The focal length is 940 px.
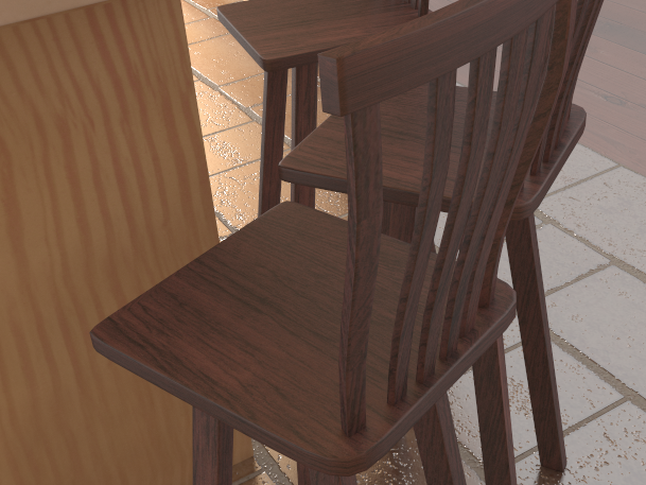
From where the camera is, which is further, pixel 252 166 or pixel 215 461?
pixel 252 166

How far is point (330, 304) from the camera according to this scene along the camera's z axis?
3.98 feet

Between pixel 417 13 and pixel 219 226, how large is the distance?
118 cm

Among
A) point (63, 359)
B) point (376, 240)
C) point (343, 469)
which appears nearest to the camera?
point (376, 240)

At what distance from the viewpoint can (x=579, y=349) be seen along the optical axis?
2395 millimetres

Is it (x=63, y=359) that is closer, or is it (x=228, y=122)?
(x=63, y=359)

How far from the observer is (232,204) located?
3143 millimetres

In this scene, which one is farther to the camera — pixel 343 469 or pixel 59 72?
pixel 59 72

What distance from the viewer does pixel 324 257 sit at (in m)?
1.31

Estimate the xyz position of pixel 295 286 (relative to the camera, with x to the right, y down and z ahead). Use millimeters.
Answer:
(-37, 58, 1253)

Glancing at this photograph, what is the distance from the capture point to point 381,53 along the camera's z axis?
714 millimetres

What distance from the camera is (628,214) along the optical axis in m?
2.91

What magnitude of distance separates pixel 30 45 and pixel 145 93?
22cm

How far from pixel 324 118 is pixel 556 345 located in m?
1.56

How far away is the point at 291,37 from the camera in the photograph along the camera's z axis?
2.03 m

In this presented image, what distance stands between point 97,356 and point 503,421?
78 centimetres

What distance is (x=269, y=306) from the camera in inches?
48.0

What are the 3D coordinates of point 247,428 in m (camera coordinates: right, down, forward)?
(-0.08, 0.21, 1.05)

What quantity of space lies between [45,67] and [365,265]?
0.90 meters

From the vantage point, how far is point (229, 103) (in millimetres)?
3829

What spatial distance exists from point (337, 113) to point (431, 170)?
0.14m

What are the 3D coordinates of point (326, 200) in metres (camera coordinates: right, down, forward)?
(0.01, -0.14, 3.12)

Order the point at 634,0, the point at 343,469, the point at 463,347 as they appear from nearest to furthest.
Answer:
the point at 343,469 < the point at 463,347 < the point at 634,0
